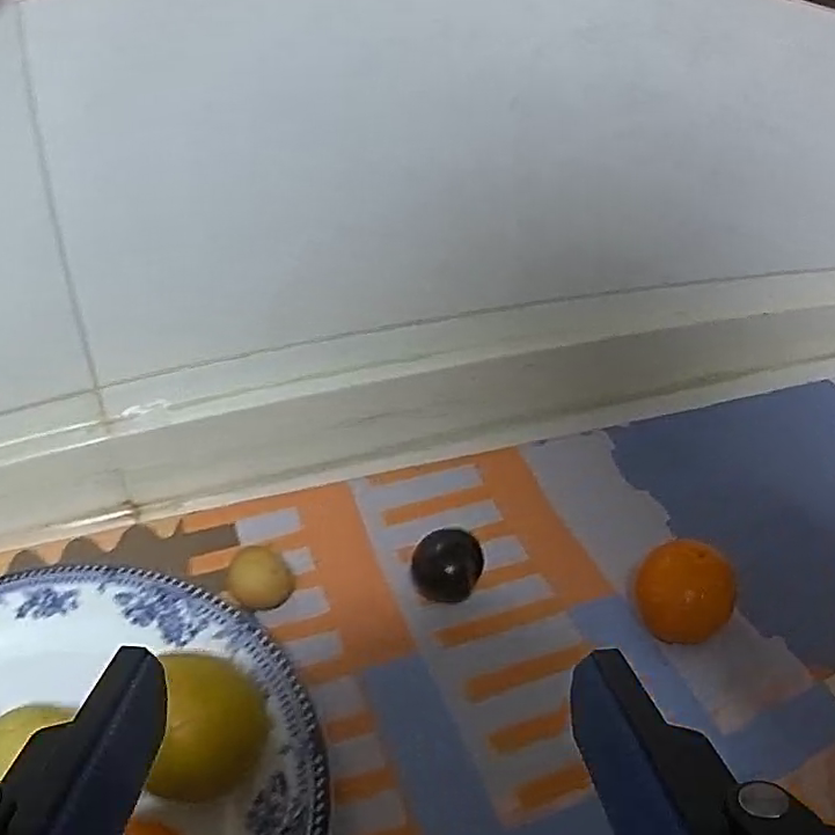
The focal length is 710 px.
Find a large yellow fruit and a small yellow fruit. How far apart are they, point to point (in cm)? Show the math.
Large yellow fruit: at (210, 726), depth ≈ 18.9 cm
Small yellow fruit: at (258, 578), depth ≈ 27.0 cm
Difference in the image plane ≈ 3.1 cm
Depth difference = 27.0 - 18.9 = 8.1 cm
Total distance = sqrt(difference in the image plane^2 + depth difference^2) = sqrt(3.1^2 + 8.1^2) = 8.7 cm
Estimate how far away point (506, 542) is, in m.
0.303
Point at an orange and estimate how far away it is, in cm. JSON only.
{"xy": [685, 590], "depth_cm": 23.6}
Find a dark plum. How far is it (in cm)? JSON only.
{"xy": [447, 566], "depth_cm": 26.6}
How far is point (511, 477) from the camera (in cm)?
33.4
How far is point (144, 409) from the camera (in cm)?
32.8
